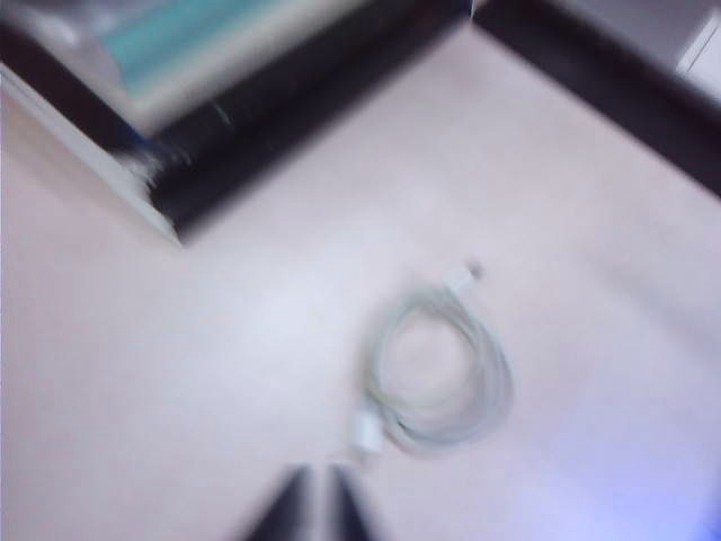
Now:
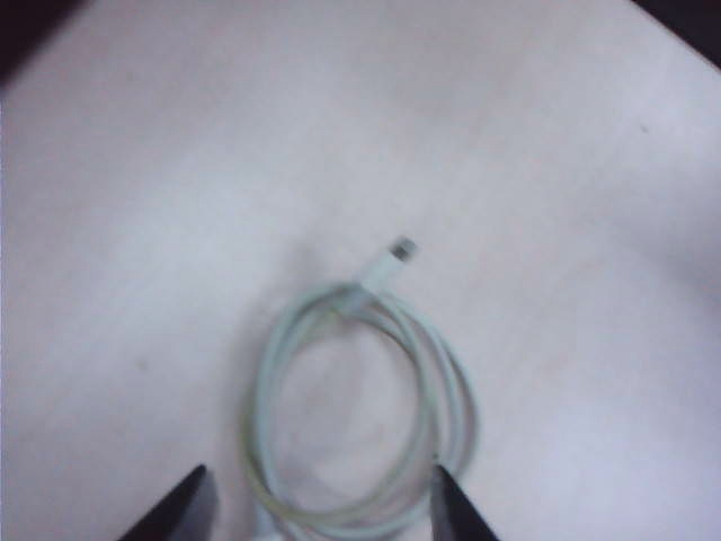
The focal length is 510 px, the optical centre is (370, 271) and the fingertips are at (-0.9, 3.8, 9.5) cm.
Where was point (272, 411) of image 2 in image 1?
[387, 354]
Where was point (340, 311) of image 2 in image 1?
[436, 304]
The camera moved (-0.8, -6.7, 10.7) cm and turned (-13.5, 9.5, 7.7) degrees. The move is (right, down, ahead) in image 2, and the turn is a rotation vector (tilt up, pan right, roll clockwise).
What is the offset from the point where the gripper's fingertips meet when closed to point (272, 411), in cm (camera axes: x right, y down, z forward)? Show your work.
Same point in image 1: (387, 354)
Lens distortion: small
With the camera's turn undone = (387, 354) rotated by (13.5, -9.5, -7.7) degrees = (305, 236)
Parallax in y = 236 − 411 = -175 px
Pixels from centre = 236 − 271 = -35 px
Depth = (focal length × move down − pixels from centre × move ahead) / parallax = (510 × (-6.7) − (-35) × 10.7) / (-175) = (-3417 − (-374.5)) / (-175) = -3042.5 / (-175) = 17.4 cm
Right of the camera = (x − centre x) × depth / focal length = (272 − 370) × 17.4 / 510 = -3.3 cm
Down from the camera = (y − centre y) × depth / focal length = (411 − 271) × 17.4 / 510 = 4.8 cm
From the fingertips = (right, down, depth) − fingertips = (-3.3, 4.8, 17.4) − (-0.9, 3.8, 9.5) = (-2.4, 1.0, 7.9) cm
Would closing now pinch that exact spot? no
